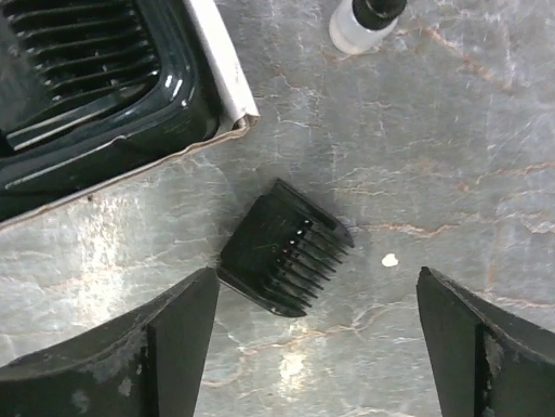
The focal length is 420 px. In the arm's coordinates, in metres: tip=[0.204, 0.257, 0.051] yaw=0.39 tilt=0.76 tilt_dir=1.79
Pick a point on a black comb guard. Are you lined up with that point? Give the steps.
Black comb guard: pixel (287, 246)
Spot straight below the gripper: (305, 259)
Error right in the picture ≈ -0.008 m
Error up in the picture ≈ 0.006 m
Picture right, in the arm's axes = (cos(yaw), sin(yaw)) = (cos(0.39), sin(0.39)) = (0.925, 0.380)
Picture up, in the arm's axes = (-sin(yaw), cos(yaw)) = (-0.380, 0.925)
Move = error right × picture right + error up × picture up = -0.008 × (0.925, 0.380) + 0.006 × (-0.380, 0.925) = (-0.010, 0.003) m
Goal = tip + move = (0.204, 0.257) + (-0.010, 0.003) = (0.194, 0.260) m
Distance to move = √((-0.010)² + 0.003²) = 0.010 m
Lined up (within 0.02 m)? 0.010 < 0.02, so yes
